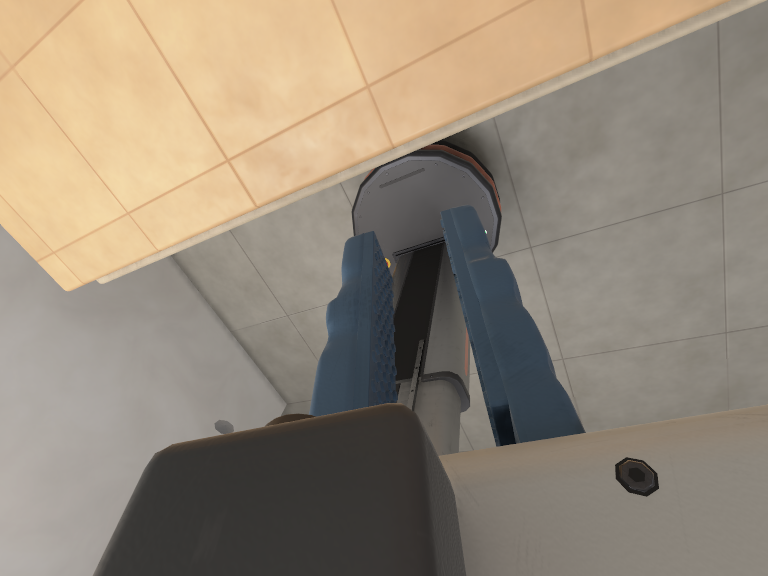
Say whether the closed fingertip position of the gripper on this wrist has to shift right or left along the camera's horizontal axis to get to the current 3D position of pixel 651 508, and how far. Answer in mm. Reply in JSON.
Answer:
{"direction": "right", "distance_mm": 29}

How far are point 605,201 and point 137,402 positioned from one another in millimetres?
1964

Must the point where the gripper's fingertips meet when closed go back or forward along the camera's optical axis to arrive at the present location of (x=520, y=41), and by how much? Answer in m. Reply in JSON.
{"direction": "forward", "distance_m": 0.285}

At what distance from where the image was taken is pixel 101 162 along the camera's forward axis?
2.056 ft

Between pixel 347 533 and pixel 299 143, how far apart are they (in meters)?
0.571

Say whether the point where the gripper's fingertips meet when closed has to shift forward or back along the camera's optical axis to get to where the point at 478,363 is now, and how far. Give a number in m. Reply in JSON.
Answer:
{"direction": "back", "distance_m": 0.060}

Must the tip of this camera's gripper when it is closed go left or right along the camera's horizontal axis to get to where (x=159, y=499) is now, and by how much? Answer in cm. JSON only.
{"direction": "left", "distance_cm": 2.2}

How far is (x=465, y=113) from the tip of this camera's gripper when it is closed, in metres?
0.411

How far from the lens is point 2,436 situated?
115.3 cm

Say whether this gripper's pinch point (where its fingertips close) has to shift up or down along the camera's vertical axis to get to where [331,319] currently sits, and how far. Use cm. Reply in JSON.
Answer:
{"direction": "down", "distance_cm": 2.1}

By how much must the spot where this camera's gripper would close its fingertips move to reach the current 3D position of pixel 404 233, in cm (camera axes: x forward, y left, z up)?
(111.5, -6.9, 17.1)

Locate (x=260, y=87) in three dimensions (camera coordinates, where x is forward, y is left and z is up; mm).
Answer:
(508, 169, 275)

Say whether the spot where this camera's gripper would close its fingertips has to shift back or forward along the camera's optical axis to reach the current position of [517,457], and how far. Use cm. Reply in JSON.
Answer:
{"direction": "back", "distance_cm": 8.7}

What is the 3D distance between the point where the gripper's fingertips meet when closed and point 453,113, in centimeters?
40.9

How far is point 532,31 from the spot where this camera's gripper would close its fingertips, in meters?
0.424

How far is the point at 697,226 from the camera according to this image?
4.180 feet

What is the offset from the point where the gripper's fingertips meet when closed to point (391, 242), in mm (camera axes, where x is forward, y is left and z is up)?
(1143, -25, 144)

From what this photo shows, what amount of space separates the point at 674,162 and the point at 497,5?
112.2 cm

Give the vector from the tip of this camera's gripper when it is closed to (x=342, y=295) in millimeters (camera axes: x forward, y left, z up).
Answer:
(-31, 12, -15)

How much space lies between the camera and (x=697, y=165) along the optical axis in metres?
1.178
